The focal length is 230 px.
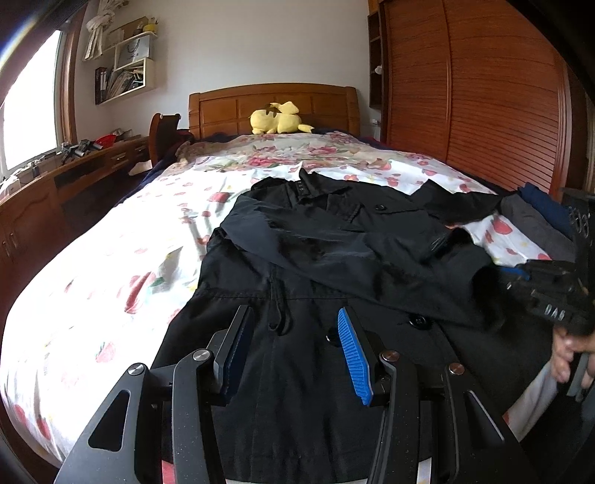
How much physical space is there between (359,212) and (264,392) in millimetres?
410

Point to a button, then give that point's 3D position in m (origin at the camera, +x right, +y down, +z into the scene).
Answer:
(418, 321), at (0.125, 0.070, 0.208)

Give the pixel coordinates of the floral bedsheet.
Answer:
(93, 268)

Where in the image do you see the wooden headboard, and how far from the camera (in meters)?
(218,114), 1.528 meters

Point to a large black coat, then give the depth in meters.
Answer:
(335, 253), 0.319 meters

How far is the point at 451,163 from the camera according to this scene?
0.960 metres

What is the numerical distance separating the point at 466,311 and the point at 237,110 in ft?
6.301

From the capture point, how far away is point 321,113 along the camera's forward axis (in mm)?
1664

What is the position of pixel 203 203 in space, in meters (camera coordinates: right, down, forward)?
(-0.238, -0.128, 0.544)

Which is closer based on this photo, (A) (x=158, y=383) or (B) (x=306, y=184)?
(A) (x=158, y=383)

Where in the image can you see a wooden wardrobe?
(472, 93)

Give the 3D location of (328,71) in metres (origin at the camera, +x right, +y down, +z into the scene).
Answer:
(0.274, -1.596, 1.550)

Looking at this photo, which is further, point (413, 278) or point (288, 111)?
point (288, 111)

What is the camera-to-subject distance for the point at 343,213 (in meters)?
0.480

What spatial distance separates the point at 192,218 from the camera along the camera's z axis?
470 millimetres

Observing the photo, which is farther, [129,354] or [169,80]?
[169,80]

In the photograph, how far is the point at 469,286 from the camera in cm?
17.3

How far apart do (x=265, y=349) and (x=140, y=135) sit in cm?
222.7

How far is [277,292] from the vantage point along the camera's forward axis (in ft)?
0.831

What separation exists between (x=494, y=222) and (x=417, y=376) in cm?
59.5

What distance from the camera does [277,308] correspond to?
231 mm

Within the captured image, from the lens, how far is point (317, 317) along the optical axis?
0.224 meters
